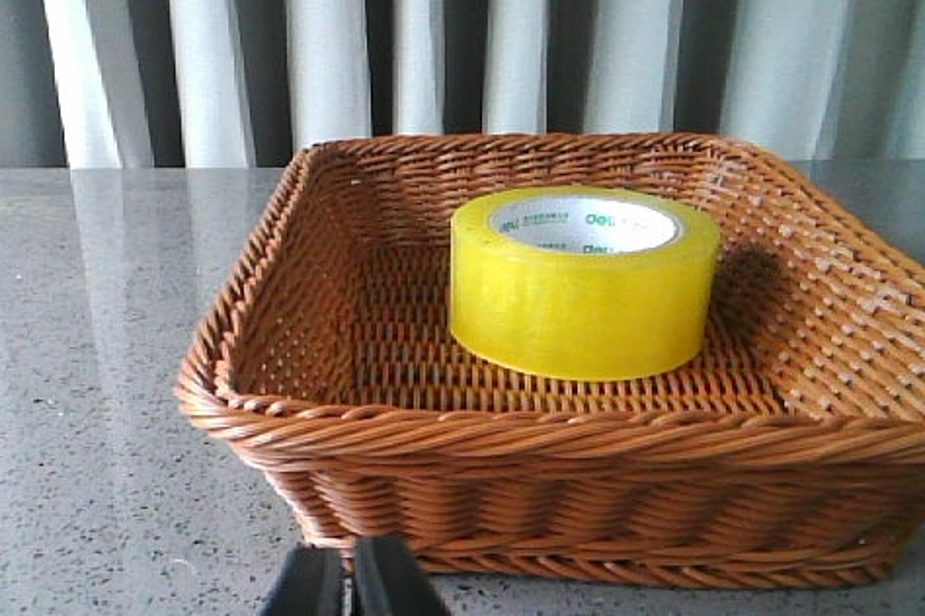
Hey, how wide's the tape?
(A) 10.6 centimeters
(B) 17.0 centimeters
(C) 27.3 centimeters
(D) 6.7 centimeters

A

Need the farther of the tape and the brown wicker basket from the camera.
(A) the tape
(B) the brown wicker basket

A

